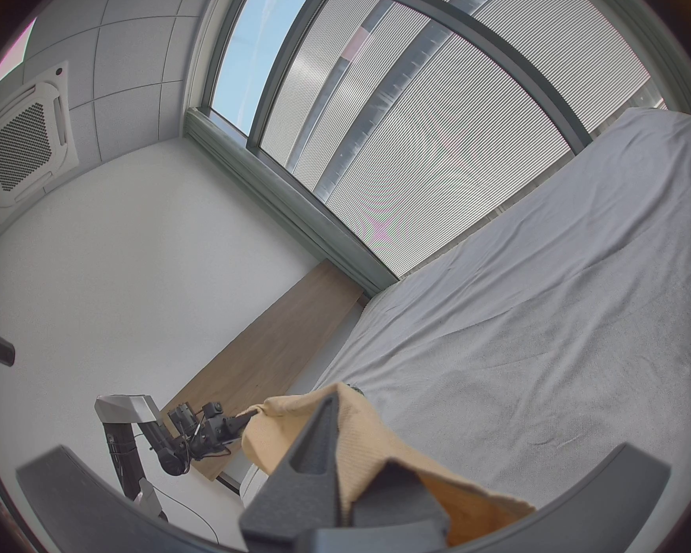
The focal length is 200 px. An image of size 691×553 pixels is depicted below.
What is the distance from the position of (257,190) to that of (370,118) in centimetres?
98.6

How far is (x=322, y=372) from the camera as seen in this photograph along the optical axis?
43.72 inches

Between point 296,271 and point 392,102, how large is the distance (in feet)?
4.033

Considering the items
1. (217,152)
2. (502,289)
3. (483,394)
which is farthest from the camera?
(217,152)

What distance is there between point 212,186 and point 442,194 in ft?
5.579

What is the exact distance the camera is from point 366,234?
4.672 feet

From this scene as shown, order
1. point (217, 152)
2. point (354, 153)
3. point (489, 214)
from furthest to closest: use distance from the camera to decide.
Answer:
point (217, 152)
point (354, 153)
point (489, 214)

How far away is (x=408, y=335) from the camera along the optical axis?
2.272 ft

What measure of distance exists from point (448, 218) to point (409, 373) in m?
0.929

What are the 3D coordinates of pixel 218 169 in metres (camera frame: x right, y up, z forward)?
(-1.140, 0.985, 1.554)

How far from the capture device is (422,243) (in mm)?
1247

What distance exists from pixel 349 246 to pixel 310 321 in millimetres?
564

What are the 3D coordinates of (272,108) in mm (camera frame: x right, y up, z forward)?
(-534, 1266, 1231)

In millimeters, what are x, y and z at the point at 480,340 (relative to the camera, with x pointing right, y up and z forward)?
(309, -143, 405)

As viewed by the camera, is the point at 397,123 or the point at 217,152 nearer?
the point at 397,123

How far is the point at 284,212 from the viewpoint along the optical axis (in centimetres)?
146.2

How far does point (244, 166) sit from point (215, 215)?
1.443ft

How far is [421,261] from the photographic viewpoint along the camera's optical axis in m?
1.310

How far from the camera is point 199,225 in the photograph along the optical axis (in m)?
1.220

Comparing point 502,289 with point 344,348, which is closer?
point 502,289

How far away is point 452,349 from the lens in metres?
0.458

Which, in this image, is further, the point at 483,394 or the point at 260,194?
the point at 260,194

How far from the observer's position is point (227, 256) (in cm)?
123.1
